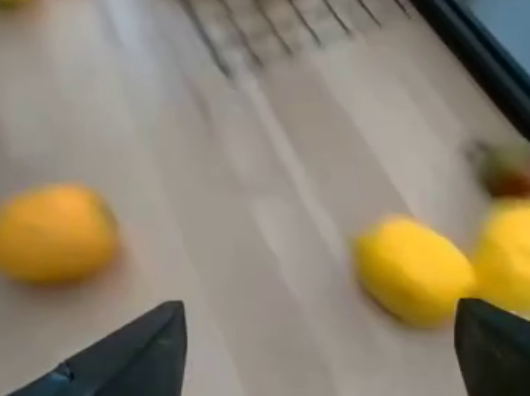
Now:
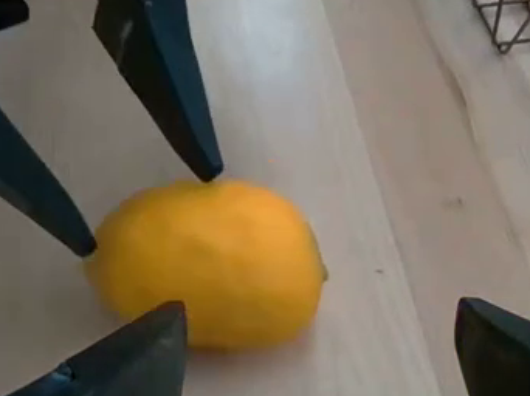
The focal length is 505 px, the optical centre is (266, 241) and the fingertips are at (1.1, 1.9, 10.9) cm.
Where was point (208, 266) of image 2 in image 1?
[45, 236]
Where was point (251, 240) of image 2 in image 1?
[65, 218]
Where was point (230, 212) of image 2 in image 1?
[49, 205]
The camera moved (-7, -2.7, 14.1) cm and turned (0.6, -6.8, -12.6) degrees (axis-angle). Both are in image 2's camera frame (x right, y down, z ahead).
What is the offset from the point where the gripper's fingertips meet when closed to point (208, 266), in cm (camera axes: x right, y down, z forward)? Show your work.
In image 1: (45, 236)
Lens distortion: small
Corrected for the turn = (45, 236) rotated by (-0.6, 6.8, 12.6) degrees = (118, 202)
Shift in x = 118 - 208 = -90 px
Pixels from centre = 118 - 266 = -148 px
Depth = (focal length * move right - pixels from centre * move ahead) / shift = (505 * (-7) - (-148) * 14.1) / (-90) = (-3535 - (-2086.8)) / (-90) = -1448.2 / (-90) = 16.1 cm
Right of the camera = (x - centre x) * depth / focal length = (208 - 266) * 16.1 / 505 = -1.8 cm
Down from the camera = (y - centre y) * depth / focal length = (266 - 241) * 16.1 / 505 = 0.8 cm
Offset = (right, down, depth) - fingertips = (-1.8, 0.8, 16.1) - (1.1, 1.9, 10.9) = (-2.9, -1.1, 5.2) cm
Between the fingers? no
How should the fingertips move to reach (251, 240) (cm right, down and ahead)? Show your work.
In image 1: (65, 218)
Lens distortion: small
Corrected for the turn = (65, 218) rotated by (-0.6, 6.8, 12.6) degrees = (140, 189)
Shift in x = 140 - 251 = -111 px
Pixels from centre = 140 - 266 = -126 px
Depth = (focal length * move right - pixels from centre * move ahead) / shift = (505 * (-7) - (-126) * 14.1) / (-111) = (-3535 - (-1776.6)) / (-111) = -1758.4 / (-111) = 15.8 cm
Right of the camera = (x - centre x) * depth / focal length = (251 - 266) * 15.8 / 505 = -0.5 cm
Down from the camera = (y - centre y) * depth / focal length = (240 - 241) * 15.8 / 505 = 0.0 cm
Offset = (right, down, depth) - fingertips = (-0.5, 0.0, 15.8) - (1.1, 1.9, 10.9) = (-1.6, -1.9, 4.9) cm
Between the fingers? no
